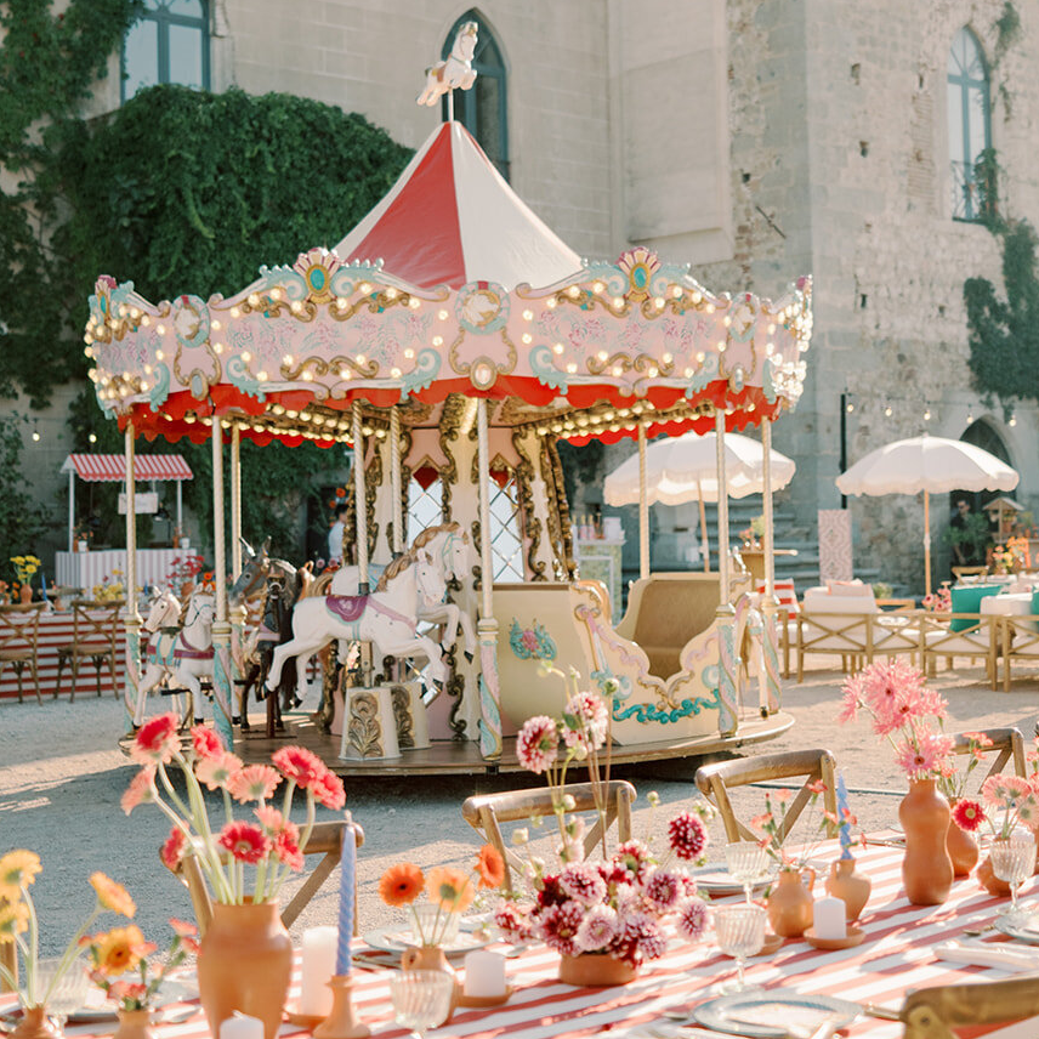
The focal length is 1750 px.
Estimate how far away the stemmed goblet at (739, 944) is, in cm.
318.0
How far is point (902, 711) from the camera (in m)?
3.887
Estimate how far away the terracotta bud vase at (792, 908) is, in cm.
360.0
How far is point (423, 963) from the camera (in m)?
3.062
